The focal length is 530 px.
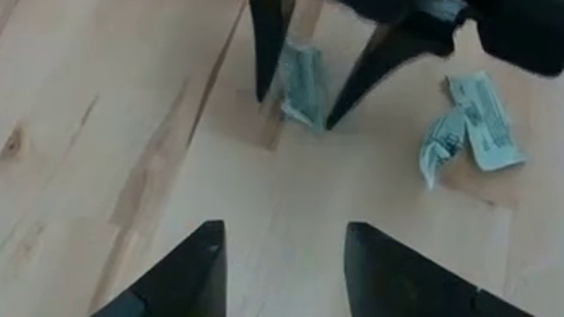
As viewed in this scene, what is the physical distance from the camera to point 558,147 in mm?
308

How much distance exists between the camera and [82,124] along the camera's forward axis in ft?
0.865

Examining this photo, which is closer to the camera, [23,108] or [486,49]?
[486,49]

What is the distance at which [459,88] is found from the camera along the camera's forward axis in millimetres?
307

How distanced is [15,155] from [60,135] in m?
0.024

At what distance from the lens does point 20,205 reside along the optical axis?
0.799 ft

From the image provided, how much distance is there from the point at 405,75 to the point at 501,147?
6.5cm

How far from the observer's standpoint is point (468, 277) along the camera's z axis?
271mm

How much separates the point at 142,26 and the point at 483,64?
20.0 centimetres

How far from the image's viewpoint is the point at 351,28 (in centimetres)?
31.4

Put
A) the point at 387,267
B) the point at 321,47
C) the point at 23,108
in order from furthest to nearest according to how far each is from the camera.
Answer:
the point at 321,47
the point at 23,108
the point at 387,267

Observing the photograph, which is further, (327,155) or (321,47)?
(321,47)

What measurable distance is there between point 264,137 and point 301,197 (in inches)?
1.47

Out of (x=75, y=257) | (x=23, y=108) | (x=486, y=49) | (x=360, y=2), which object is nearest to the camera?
(x=360, y=2)

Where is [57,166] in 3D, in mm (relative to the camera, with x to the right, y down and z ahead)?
(-112, 4, 253)

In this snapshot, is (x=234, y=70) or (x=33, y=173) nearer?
(x=33, y=173)

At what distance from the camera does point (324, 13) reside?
1.030 feet

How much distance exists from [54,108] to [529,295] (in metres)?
0.259

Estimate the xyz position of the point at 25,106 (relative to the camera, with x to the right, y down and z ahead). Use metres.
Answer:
(-0.133, -0.027, 0.261)

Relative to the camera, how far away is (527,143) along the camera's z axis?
1.001 feet

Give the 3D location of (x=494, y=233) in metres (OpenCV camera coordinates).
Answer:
(0.109, 0.039, 0.282)

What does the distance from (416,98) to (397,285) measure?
9.31 inches

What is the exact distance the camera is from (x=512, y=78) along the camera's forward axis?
0.320 meters
